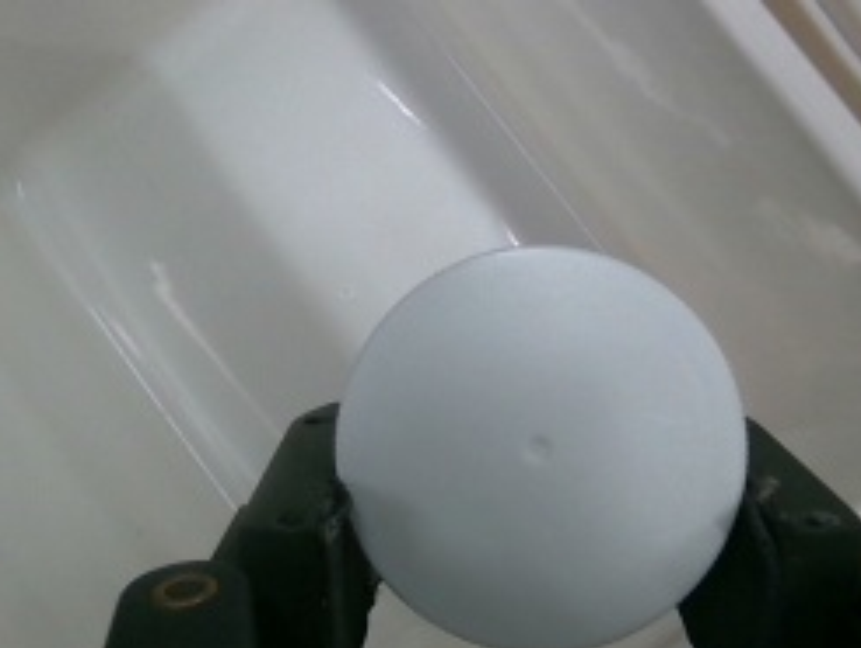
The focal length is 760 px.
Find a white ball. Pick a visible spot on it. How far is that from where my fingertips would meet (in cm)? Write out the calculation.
Where the fingertips would meet: pixel (517, 464), depth ≈ 11.2 cm
White ball: pixel (544, 429), depth ≈ 8.1 cm
Ahead = object depth - fingertip depth = 8.1 - 11.2 = -3.1 cm
Right of the fingertips ≈ 0.0 cm
Down from the fingertips ≈ -0.6 cm
Total distance = sqrt(ahead^2 + right^2 + down^2) = sqrt((-3.1)^2 + 0.0^2 + (-0.6)^2) = 3.2 cm
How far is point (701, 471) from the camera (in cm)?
8.1
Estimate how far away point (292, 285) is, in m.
0.254
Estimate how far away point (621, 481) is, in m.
0.080
